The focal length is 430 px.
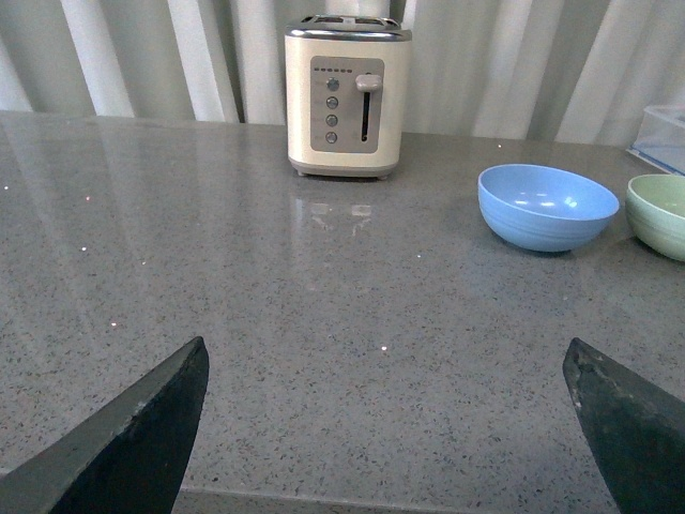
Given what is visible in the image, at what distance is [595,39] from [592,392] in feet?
2.612

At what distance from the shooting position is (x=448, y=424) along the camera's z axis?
0.840 ft

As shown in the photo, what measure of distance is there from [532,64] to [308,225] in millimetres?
517

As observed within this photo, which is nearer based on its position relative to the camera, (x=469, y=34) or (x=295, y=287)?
(x=295, y=287)

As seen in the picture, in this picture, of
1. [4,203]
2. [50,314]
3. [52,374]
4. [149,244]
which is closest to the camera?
[52,374]

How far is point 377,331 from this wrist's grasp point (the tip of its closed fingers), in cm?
22.6

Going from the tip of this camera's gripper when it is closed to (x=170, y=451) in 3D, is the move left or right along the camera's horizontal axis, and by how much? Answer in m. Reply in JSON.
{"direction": "left", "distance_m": 0.042}

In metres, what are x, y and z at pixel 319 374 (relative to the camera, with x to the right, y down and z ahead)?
(-0.015, 0.074, 0.286)

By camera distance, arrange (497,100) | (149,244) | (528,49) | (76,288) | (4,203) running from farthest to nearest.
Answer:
(497,100) > (528,49) > (4,203) > (149,244) > (76,288)

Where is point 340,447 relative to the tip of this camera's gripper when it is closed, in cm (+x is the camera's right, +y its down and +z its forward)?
(-1.0, 8.2, 13.9)

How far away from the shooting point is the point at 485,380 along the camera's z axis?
0.938 feet

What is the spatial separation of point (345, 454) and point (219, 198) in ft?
1.205

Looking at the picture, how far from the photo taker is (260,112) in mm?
790

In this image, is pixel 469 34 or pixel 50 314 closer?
pixel 50 314

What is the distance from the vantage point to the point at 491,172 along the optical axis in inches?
18.50

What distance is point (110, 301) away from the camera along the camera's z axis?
1.126ft

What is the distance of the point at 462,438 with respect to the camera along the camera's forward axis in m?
0.248

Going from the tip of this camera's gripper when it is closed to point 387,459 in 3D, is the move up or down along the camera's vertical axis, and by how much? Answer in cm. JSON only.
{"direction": "down", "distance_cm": 8.7}

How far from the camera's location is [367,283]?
378 mm

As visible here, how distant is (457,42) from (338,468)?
71.7 cm

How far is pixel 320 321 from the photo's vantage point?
1.084ft

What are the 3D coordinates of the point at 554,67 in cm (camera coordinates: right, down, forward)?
(36.7, -33.7, 73.0)

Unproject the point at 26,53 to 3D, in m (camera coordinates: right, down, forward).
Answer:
(-0.579, -0.386, 0.776)

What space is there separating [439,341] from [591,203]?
0.824 ft

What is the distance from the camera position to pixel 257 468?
22.9 centimetres

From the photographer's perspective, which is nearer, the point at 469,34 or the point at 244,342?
the point at 244,342
